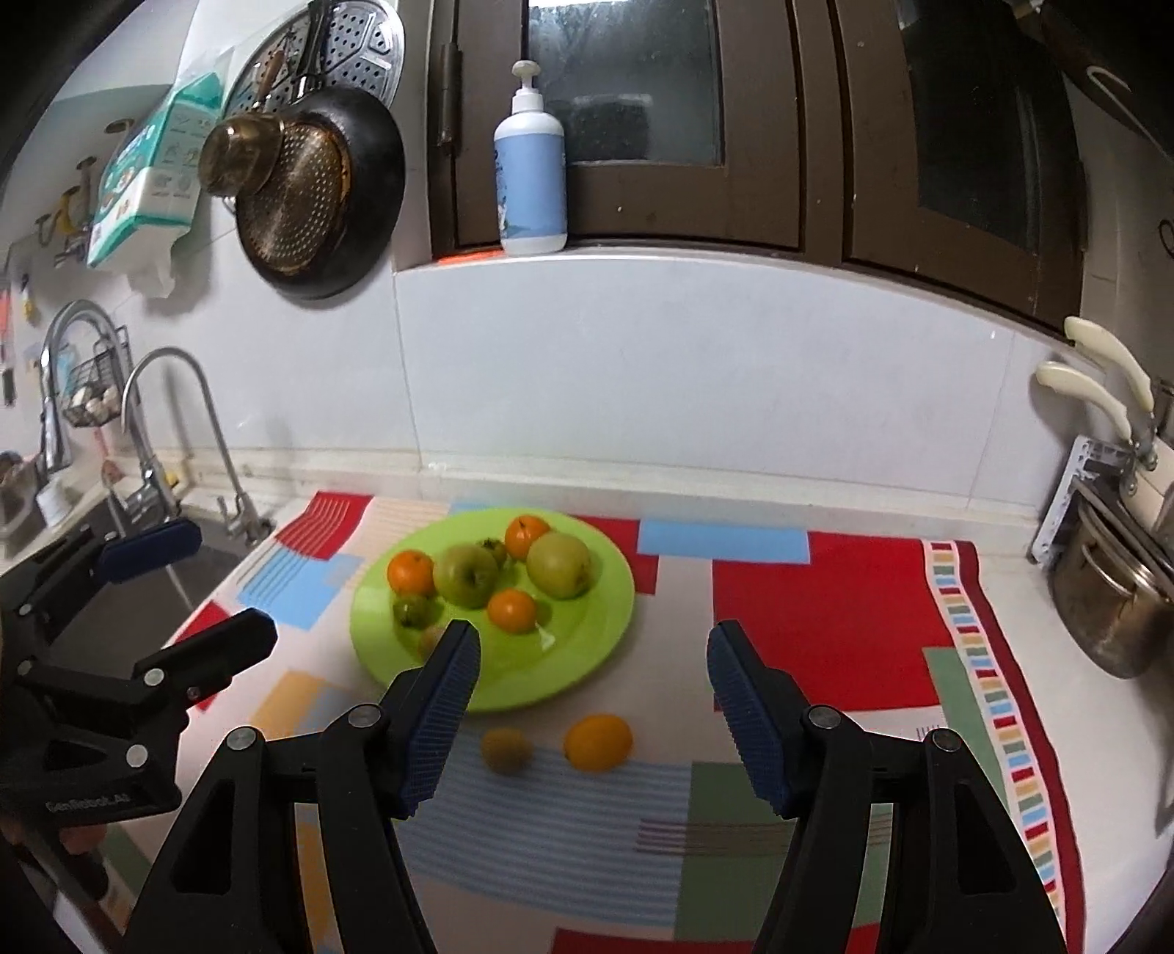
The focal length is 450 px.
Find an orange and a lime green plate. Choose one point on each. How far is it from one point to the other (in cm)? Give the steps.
Orange: at (511, 610), depth ≈ 29.9 cm
Lime green plate: at (523, 671), depth ≈ 27.4 cm
Gap in the image plane ≈ 3.6 cm
Depth gap = 29.9 − 27.4 = 2.5 cm
Straight-line distance = √(gap in the image plane² + depth gap²) = √(3.6² + 2.5²) = 4.4 cm
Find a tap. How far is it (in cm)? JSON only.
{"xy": [246, 521], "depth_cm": 41.7}
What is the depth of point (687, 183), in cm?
32.5
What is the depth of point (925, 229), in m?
0.28
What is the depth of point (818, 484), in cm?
38.4
